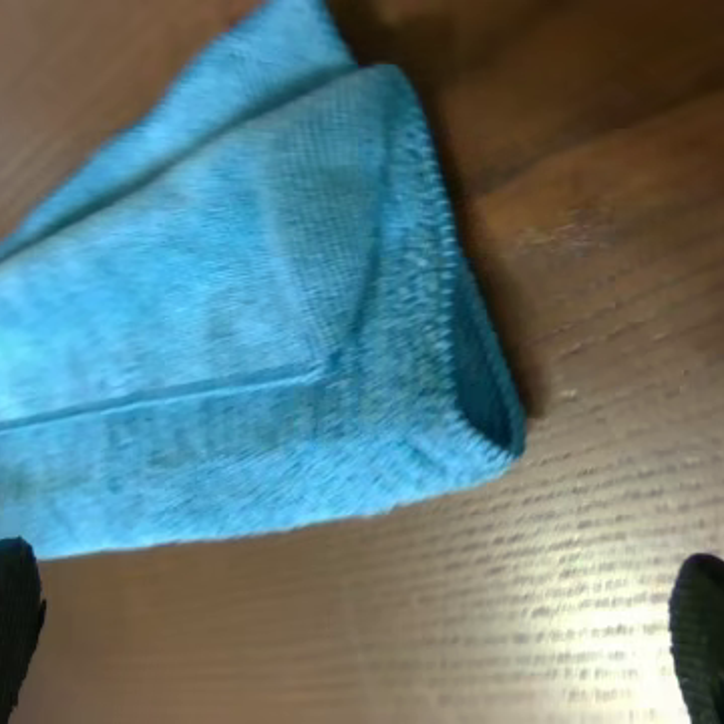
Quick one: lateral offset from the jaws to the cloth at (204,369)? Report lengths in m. Roughly 0.040 m left.
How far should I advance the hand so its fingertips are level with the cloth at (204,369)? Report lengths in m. Approx. 0.087 m.
